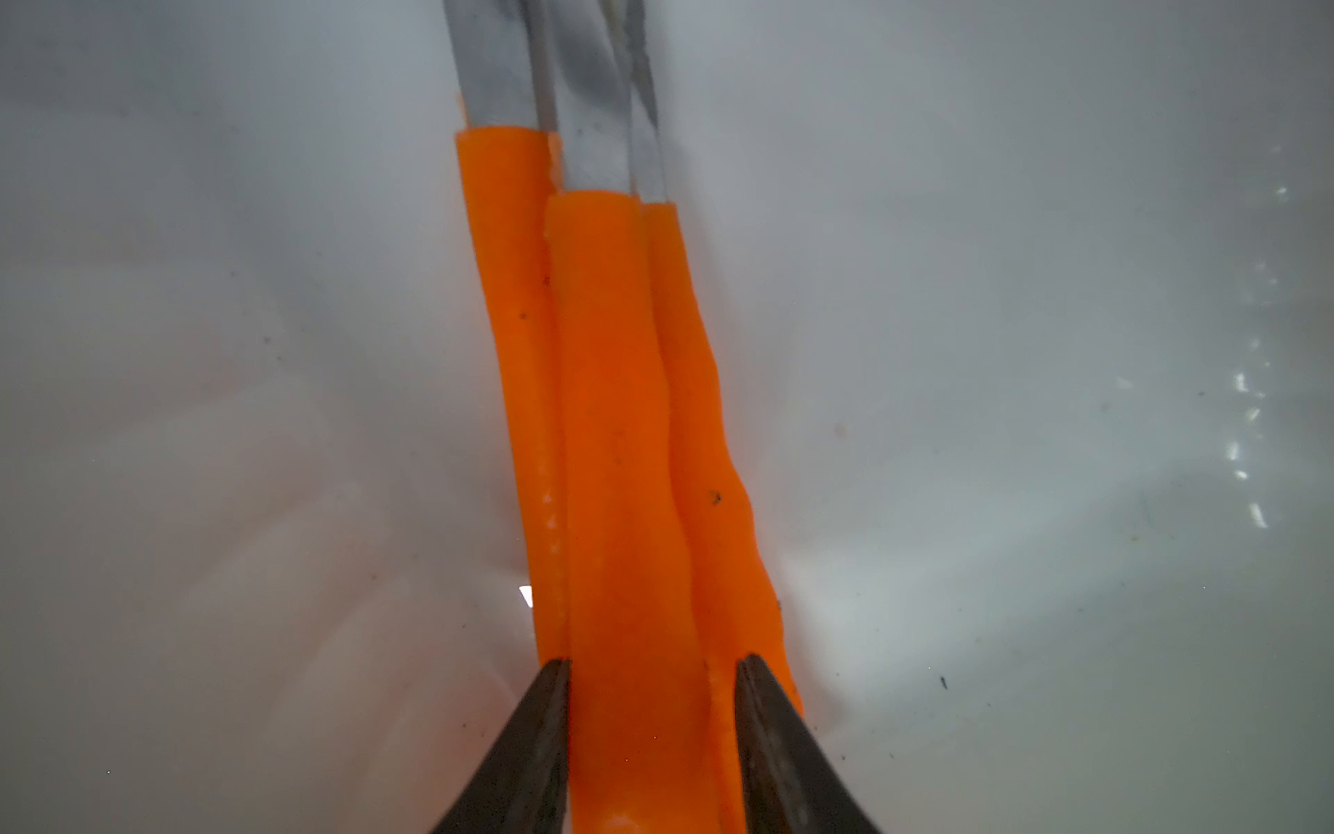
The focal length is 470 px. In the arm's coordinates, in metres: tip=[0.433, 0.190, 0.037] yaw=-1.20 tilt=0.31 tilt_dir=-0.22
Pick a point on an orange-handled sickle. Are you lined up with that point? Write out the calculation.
Orange-handled sickle: at (502, 154)
Spot straight below the gripper: (658, 683)
Gap right in the picture ≈ -0.026 m
Gap up in the picture ≈ 0.091 m
Picture right, in the arm's axes = (cos(yaw), sin(yaw)) = (cos(-1.20), sin(-1.20)) = (0.362, -0.932)
Picture up, in the arm's axes = (-sin(yaw), cos(yaw)) = (0.932, 0.362)
Move = gap right × picture right + gap up × picture up = -0.026 × (0.362, -0.932) + 0.091 × (0.932, 0.362) = (0.075, 0.057) m
Target = tip + move = (0.433, 0.190) + (0.075, 0.057) = (0.508, 0.247) m
Length of the move = √(0.075² + 0.057²) = 0.094 m
Lined up (within 0.02 m)? 0.094 ≥ 0.02, so no
